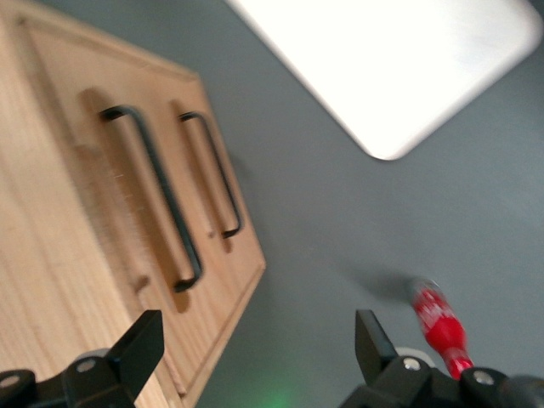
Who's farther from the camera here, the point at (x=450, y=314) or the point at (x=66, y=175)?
point at (x=450, y=314)
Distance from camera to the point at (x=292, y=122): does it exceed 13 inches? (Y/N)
Y.
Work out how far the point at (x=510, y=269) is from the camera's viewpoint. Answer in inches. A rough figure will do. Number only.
20
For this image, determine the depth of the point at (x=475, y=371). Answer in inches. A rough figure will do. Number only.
4
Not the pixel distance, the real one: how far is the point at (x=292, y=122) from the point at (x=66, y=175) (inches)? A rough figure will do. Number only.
14
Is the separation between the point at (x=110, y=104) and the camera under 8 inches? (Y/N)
N.
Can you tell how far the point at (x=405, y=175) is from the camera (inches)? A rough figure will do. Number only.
19
